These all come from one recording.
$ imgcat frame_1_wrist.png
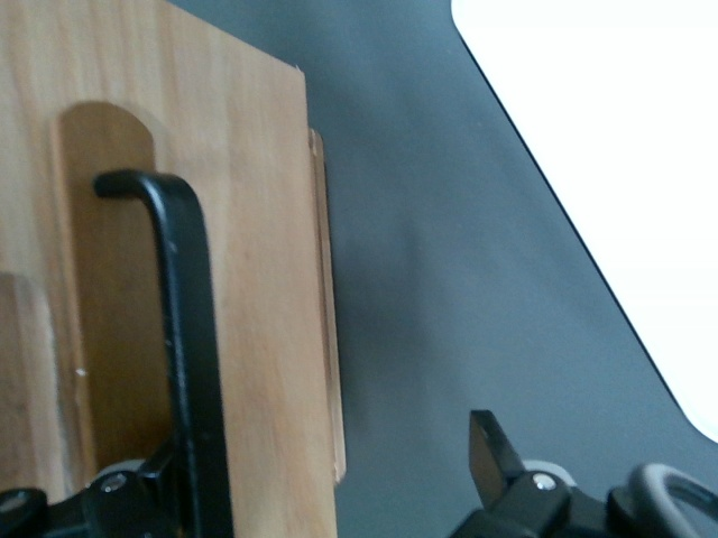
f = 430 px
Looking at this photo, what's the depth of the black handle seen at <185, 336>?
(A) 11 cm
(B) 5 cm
A
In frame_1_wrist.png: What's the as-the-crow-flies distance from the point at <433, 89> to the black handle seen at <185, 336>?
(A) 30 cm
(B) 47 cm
A
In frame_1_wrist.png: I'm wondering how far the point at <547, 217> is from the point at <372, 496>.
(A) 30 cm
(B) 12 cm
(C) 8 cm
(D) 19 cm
A
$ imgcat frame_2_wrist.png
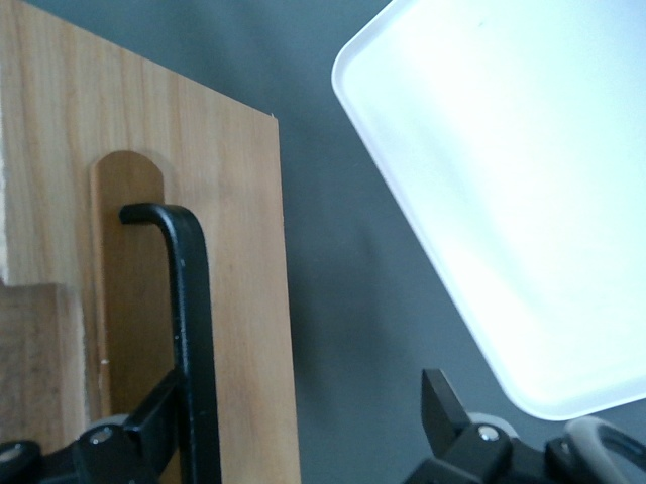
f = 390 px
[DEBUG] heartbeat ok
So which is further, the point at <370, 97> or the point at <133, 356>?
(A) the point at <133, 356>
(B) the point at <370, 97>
B
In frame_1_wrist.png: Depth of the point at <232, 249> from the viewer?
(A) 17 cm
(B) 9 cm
A
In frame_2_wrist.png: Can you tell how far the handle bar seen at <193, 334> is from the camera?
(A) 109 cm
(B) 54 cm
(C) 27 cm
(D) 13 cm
D
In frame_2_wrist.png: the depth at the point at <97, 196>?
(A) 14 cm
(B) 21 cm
A
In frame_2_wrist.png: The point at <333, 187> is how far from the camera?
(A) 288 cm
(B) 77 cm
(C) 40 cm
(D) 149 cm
C
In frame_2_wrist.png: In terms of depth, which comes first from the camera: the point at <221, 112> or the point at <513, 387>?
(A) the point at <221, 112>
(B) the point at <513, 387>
A
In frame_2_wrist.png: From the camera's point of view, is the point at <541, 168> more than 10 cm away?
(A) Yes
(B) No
A
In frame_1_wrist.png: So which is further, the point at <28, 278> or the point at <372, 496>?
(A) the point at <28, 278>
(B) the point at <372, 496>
B
